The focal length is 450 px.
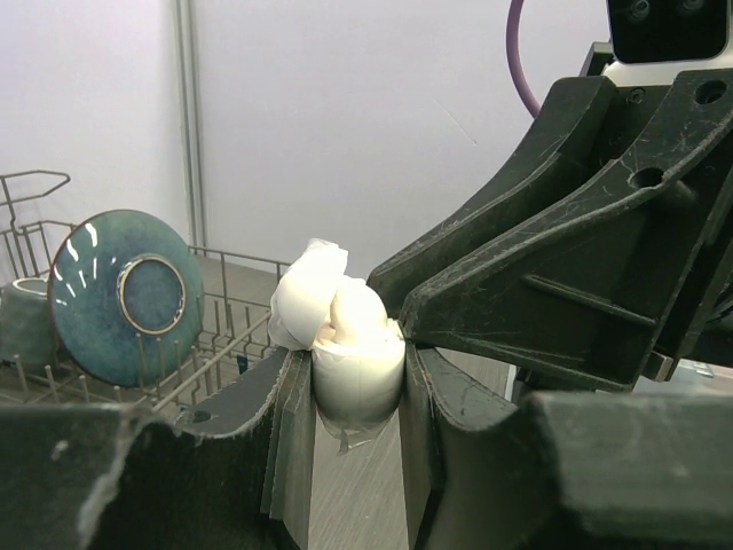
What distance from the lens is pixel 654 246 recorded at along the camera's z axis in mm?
133

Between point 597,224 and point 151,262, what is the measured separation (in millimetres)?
501

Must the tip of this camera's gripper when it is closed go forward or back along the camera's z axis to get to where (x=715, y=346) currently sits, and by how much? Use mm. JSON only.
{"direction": "forward", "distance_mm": 64}

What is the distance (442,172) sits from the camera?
30.65 inches

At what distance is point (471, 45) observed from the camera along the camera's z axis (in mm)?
697

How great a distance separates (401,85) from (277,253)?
41.7cm

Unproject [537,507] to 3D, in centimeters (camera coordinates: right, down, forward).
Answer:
(1.4, 1.9, 3.7)

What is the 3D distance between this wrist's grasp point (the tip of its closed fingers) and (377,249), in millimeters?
723

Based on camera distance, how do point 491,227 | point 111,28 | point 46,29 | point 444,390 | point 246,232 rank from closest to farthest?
point 444,390, point 491,227, point 46,29, point 111,28, point 246,232

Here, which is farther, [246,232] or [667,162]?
[246,232]

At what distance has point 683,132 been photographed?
0.406 ft

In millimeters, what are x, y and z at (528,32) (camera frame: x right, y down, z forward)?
(240, -365, 665)

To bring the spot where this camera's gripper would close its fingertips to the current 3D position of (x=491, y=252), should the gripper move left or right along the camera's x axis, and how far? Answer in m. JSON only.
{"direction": "right", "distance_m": 0.036}

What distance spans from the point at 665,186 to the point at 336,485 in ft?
1.430

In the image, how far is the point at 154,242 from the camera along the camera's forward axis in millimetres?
525

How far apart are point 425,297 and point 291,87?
2.644ft

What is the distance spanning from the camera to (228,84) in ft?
2.819

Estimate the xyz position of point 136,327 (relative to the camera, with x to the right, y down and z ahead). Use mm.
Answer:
(-250, 54, 484)

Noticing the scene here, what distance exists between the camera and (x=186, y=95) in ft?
2.877

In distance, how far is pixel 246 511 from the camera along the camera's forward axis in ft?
0.206

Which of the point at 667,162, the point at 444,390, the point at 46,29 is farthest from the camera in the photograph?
the point at 46,29

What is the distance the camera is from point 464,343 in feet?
0.386

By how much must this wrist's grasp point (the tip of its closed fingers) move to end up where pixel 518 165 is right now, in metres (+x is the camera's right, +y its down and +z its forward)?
(0.056, -0.057, 0.008)

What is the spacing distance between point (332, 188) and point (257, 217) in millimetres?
187

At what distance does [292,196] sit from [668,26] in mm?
785

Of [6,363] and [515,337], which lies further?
[6,363]

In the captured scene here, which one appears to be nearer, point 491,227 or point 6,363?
point 491,227
